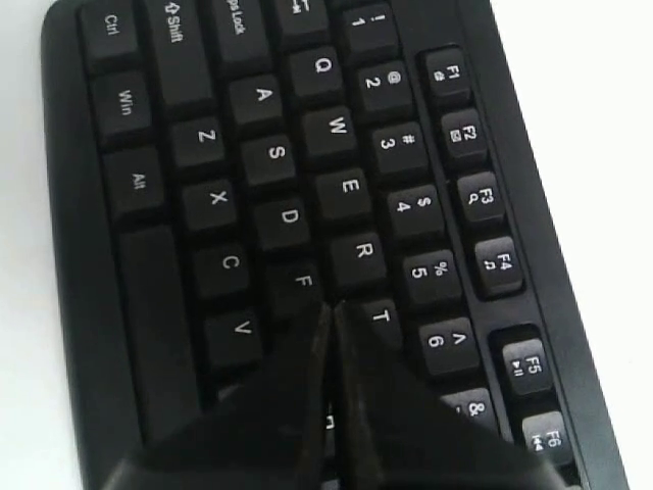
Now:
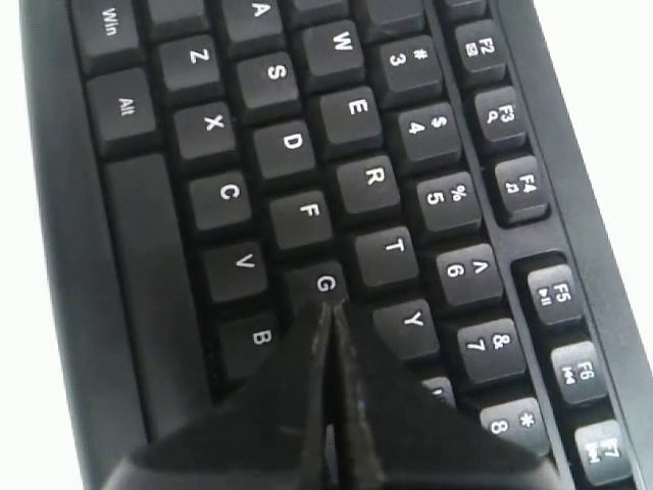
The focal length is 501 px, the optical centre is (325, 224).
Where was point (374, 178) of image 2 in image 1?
[364, 252]
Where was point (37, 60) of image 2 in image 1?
[57, 134]
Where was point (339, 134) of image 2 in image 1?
[332, 211]
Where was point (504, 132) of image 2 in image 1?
[484, 213]
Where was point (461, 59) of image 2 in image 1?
[446, 144]
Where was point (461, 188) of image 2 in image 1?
[443, 264]
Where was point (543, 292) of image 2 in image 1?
[516, 364]
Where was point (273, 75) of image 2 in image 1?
[274, 154]
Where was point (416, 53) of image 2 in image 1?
[405, 138]
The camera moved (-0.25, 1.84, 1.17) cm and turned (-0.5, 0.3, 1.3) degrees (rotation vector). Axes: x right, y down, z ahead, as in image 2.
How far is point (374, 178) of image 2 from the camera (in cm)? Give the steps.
Same point in image 1: (364, 252)
Lens distortion: small
Without the rotation = (364, 252) rotated by (0.5, -0.3, -1.3) degrees = (362, 247)
Parallax in y = 247 - 178 = 69 px
Pixels from centre = 247 - 224 = 23 px
Depth = (focal length · move down - pixels from centre · move ahead) / parallax = (501 · 1.84 - 23 · 1.17) / 69 = (921.84 - 26.91) / 69 = 894.93 / 69 = 13.0 cm
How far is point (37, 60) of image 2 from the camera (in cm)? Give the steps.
Same point in image 1: (57, 134)
Lens distortion: small
Without the rotation = (57, 134) rotated by (0.5, -0.3, -1.3) degrees = (51, 135)
Parallax in y = 135 - 60 = 75 px
Pixels from centre = 135 - 224 = -89 px
Depth = (focal length · move down - pixels from centre · move ahead) / parallax = (501 · 1.84 - (-89) · 1.17) / 75 = (921.84 - (-104.13)) / 75 = 1025.97 / 75 = 13.7 cm
